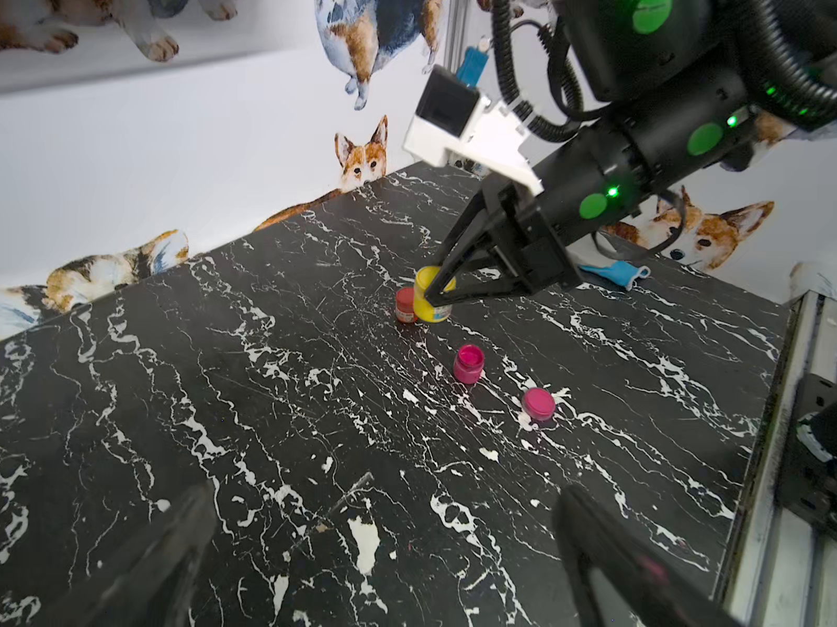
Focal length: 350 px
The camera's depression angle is 45 degrees.
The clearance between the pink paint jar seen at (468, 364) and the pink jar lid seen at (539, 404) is 5 centimetres.
